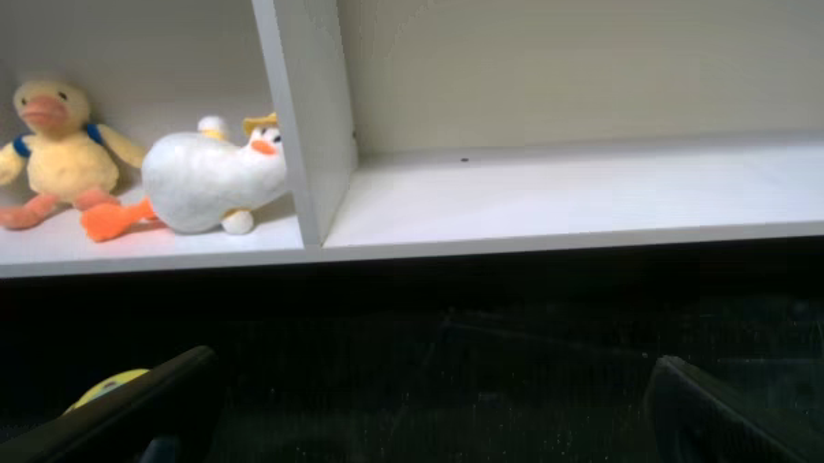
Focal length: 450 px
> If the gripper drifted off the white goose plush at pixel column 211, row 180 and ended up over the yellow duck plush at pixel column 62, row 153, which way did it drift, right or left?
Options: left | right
left
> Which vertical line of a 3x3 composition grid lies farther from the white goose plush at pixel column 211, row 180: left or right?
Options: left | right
right
